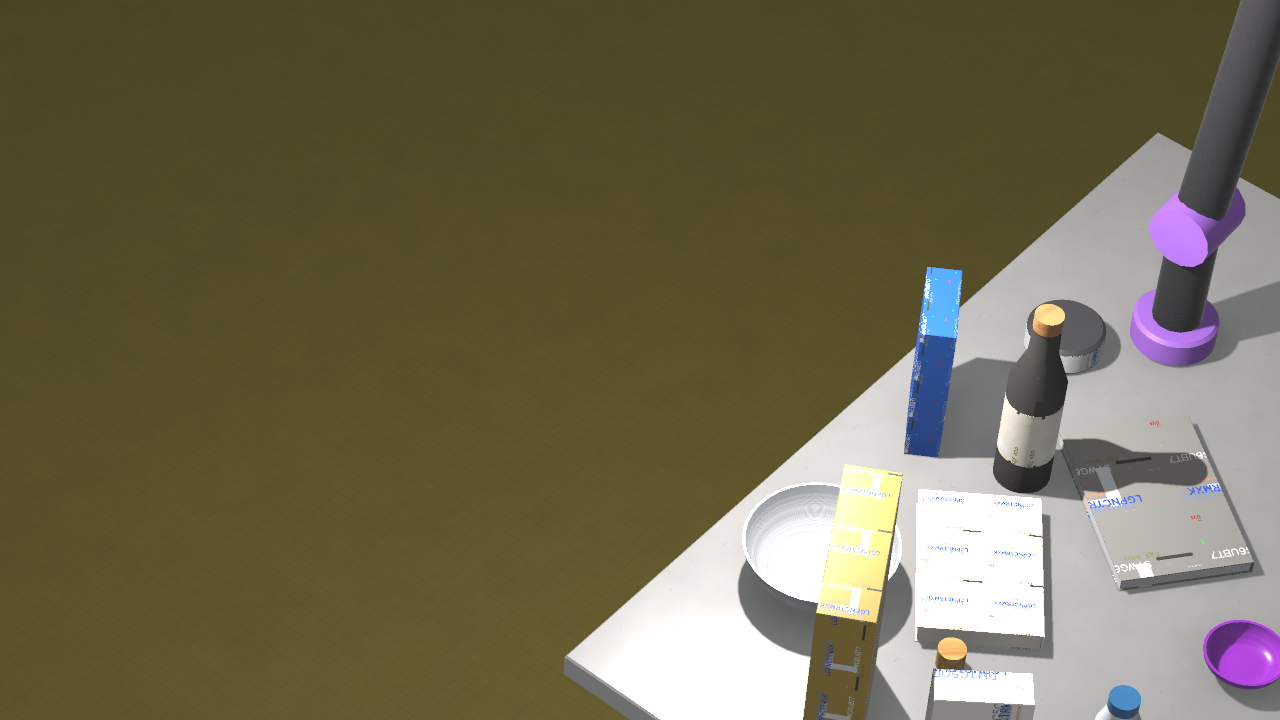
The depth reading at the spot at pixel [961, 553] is 11.5 ft.
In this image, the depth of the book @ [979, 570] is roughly 11.4 ft.
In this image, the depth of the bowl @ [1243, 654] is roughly 11.3 ft.
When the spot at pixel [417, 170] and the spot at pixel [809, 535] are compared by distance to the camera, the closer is the spot at pixel [809, 535].
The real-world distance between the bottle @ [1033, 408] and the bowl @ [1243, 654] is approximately 1.1 ft.
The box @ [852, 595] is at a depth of 10.2 ft.
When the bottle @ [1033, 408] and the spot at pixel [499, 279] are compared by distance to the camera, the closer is the bottle @ [1033, 408].
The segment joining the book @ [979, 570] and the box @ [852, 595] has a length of 1.3 ft.
